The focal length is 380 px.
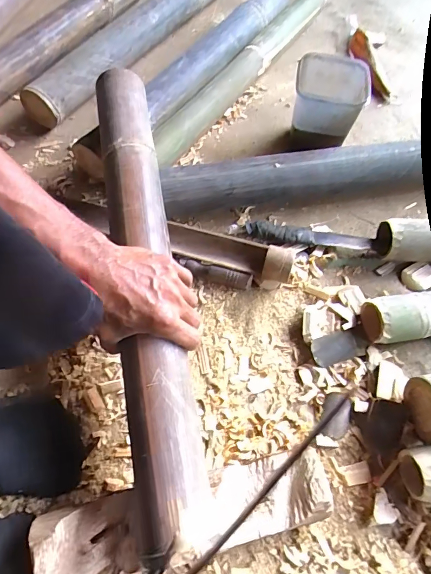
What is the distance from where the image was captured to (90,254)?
36.2 centimetres

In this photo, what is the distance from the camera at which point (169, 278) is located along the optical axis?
15.53 inches

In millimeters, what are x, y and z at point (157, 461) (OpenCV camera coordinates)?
(-53, 161, 348)

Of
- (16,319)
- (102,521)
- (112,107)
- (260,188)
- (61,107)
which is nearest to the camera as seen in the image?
(16,319)

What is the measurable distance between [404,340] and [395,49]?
0.631m

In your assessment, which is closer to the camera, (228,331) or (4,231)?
(4,231)

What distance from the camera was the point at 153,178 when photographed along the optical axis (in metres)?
0.483

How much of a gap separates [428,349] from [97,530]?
45.4 centimetres

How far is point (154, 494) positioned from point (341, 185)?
1.594 ft

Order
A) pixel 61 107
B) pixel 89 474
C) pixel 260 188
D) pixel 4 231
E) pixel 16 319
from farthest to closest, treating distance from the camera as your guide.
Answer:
pixel 61 107 > pixel 260 188 > pixel 89 474 > pixel 16 319 > pixel 4 231

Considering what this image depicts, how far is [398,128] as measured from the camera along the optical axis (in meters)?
0.686

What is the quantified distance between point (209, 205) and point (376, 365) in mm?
326

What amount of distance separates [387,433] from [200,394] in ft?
0.755

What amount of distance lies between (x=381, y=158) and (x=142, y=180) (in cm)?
35.7

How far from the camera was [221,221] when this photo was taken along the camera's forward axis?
611 millimetres

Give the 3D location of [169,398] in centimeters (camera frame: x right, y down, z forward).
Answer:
(-4.5, 10.8, 36.9)

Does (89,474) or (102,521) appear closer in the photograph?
(102,521)

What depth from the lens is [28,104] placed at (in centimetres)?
66.0

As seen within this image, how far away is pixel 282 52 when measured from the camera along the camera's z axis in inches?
28.59

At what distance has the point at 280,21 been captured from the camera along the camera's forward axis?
706 mm

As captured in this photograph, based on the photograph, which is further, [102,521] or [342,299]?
[342,299]

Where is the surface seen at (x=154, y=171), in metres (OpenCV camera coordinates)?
(-0.079, -0.148, 0.487)

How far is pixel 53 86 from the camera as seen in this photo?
643 millimetres
